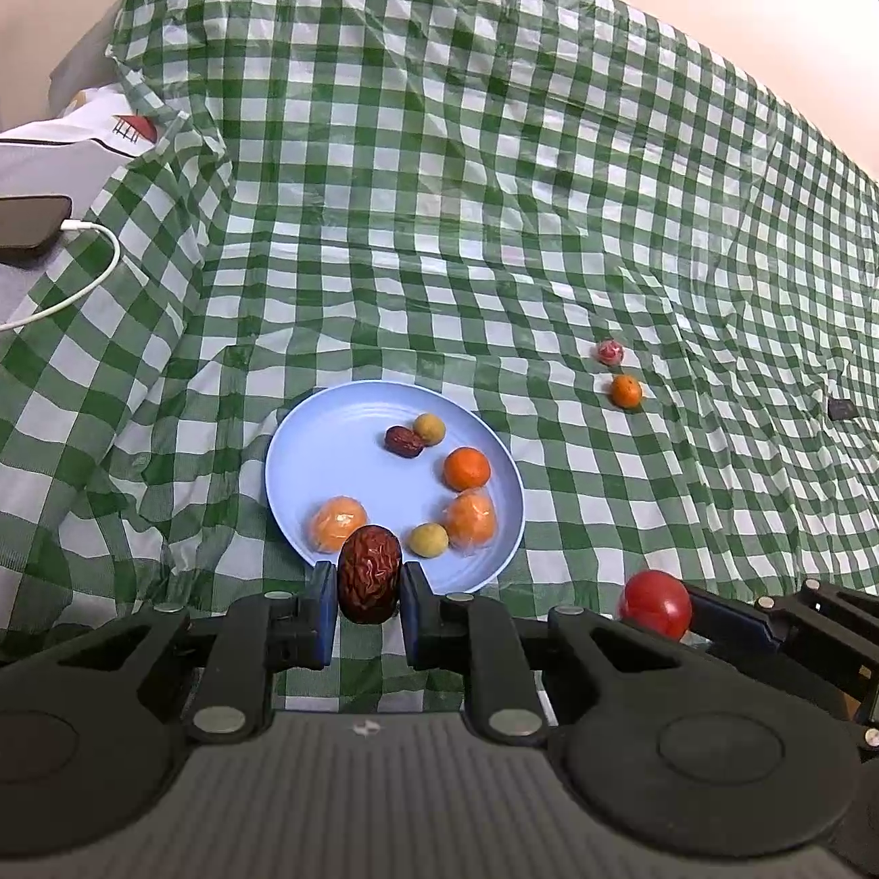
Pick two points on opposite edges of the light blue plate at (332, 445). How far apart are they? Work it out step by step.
True size ≈ 20.2 cm
Opposite edges: (266, 453), (524, 511)
Apparent size = √((524 − 266)² + (511 − 453)²) = 264 px
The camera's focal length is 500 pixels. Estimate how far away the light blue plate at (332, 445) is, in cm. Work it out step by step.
Distance = focal length × true size ÷ apparent size = 500 × 20.2 ÷ 264 = 38.3 cm
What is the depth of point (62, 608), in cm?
20.3
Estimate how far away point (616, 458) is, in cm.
46.2
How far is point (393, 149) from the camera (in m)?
0.582
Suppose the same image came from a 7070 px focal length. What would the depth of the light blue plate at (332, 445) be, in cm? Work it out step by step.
Distance = focal length × true size ÷ apparent size = 7070 × 20.2 ÷ 264 = 541.0 cm
